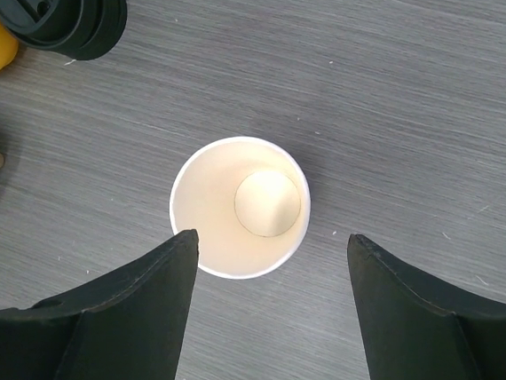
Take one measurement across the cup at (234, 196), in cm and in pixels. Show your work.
Real size ≈ 8.6 cm
Edges: (199, 149), (283, 263)
Size in the image = √((283 - 199)² + (263 - 149)²) = 142 px
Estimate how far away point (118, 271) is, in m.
0.10
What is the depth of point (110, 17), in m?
0.32
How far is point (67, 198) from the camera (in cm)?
35.1
